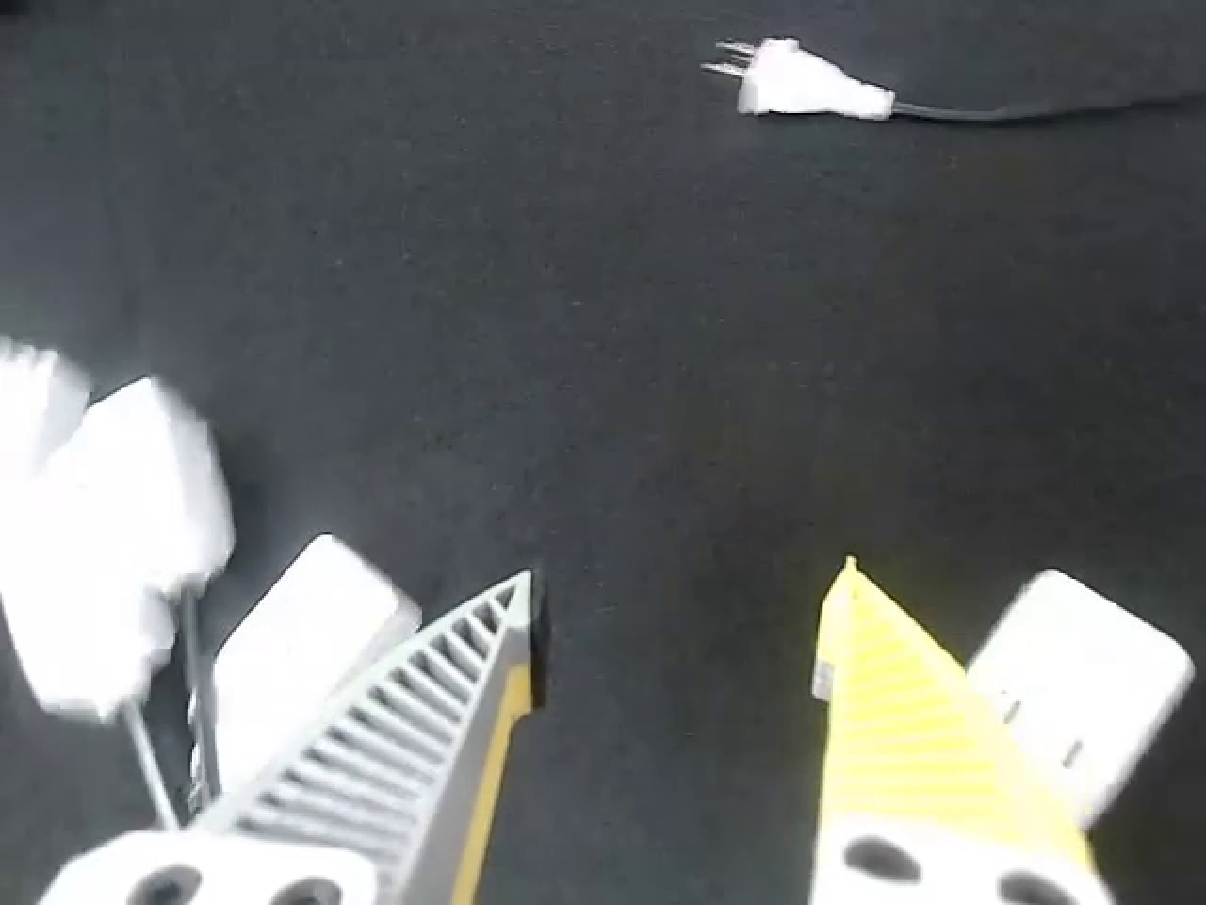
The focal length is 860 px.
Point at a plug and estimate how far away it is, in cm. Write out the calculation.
Pixel: (784, 80)
Edge pixels: (797, 112), (800, 46)
Apparent size = √((800 − 797)² + (112 − 46)²) = 66 px
Real size ≈ 2.1 cm
Distance from the camera = focal length × real size / apparent size = 860 × 2.1 / 66 = 27.4 cm
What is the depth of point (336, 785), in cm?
8.4
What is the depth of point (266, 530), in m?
0.24
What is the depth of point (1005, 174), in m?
0.24
